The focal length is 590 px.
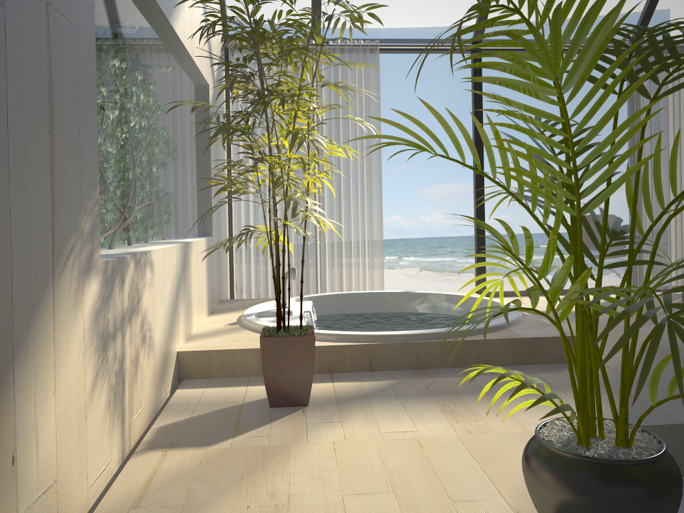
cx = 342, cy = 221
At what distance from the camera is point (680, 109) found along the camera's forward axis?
4974mm

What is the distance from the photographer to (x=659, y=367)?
105cm

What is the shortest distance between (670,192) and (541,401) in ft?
15.0

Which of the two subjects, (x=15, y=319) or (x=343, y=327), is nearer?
(x=15, y=319)

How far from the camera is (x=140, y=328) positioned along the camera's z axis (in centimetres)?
198

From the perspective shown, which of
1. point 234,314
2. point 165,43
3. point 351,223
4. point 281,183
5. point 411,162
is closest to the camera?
point 281,183

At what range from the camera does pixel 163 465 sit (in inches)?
66.0

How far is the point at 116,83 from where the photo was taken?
6.32ft

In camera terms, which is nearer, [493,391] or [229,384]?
[493,391]

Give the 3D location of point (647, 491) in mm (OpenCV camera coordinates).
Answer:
(550, 487, 1065)

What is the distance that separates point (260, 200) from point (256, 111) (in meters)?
2.45

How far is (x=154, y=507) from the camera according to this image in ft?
4.69

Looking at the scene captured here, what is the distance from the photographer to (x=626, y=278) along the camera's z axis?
1.22 metres

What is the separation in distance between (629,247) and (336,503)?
90cm

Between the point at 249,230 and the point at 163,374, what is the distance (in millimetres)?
671

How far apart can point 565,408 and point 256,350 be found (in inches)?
67.0

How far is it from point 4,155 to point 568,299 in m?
1.04

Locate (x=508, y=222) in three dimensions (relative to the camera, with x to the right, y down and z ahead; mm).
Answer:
(4247, 44, 15069)

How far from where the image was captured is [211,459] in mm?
1711

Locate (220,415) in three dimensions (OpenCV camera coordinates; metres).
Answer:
(-0.43, 0.69, 2.09)

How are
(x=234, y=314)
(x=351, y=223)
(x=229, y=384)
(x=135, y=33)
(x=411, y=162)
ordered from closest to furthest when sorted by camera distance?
(x=135, y=33) < (x=229, y=384) < (x=234, y=314) < (x=351, y=223) < (x=411, y=162)

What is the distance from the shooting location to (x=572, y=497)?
3.59 feet

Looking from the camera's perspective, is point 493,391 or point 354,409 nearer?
point 354,409
